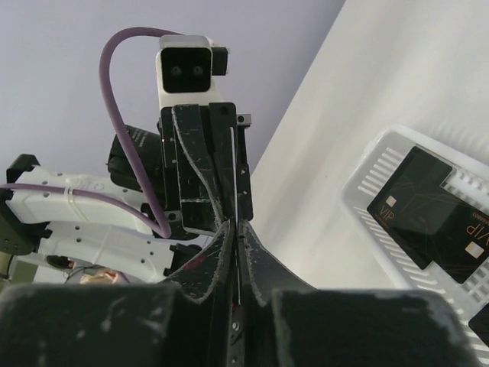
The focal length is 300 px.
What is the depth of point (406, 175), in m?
0.31
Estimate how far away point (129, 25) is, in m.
0.64
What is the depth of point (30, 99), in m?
0.67
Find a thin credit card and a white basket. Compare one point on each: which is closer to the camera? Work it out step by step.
Thin credit card: pixel (437, 227), depth ≈ 25.9 cm
White basket: pixel (384, 154), depth ≈ 32.4 cm
Depths: 25.9 < 32.4
Answer: thin credit card
